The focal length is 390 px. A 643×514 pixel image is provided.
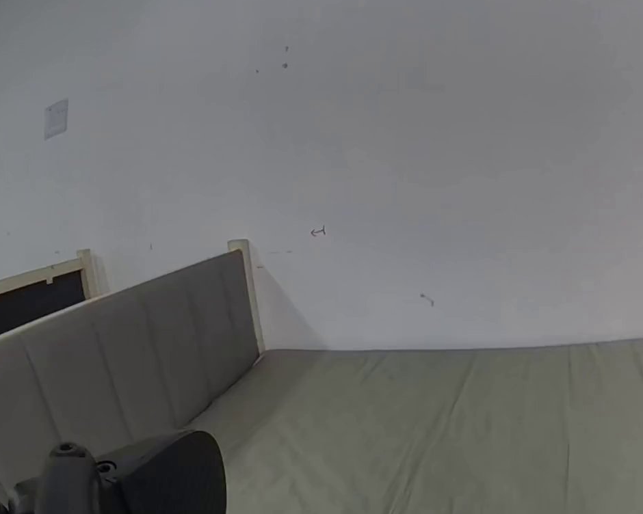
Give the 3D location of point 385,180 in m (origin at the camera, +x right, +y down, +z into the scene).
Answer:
(0.186, -0.228, 1.138)

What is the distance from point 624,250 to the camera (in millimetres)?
910

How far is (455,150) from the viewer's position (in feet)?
3.443

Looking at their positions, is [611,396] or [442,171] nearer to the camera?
[611,396]

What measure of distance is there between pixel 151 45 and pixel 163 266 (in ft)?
2.859

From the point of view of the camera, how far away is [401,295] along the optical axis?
1.183 meters

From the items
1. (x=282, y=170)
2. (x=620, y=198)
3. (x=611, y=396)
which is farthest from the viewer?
(x=282, y=170)

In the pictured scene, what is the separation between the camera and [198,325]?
3.392 feet

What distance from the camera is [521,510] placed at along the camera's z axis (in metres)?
0.475

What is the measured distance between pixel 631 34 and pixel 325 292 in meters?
1.285

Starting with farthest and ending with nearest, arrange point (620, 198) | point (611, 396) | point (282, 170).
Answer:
point (282, 170) → point (620, 198) → point (611, 396)

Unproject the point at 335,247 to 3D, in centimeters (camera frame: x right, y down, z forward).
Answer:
(4.3, -3.1, 122.9)

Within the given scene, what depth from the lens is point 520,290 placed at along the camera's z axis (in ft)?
3.447

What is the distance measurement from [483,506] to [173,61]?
1638 mm

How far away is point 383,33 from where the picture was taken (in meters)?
1.060

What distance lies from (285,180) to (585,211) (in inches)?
36.94

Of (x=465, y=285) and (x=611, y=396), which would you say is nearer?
(x=611, y=396)

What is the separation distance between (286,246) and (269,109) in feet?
1.473

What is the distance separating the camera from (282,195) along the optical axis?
49.64 inches

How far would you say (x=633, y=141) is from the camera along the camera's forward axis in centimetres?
84.1

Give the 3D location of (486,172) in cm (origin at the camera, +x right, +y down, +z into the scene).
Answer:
(46.7, -24.8, 102.8)

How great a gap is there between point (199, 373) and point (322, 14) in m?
1.126
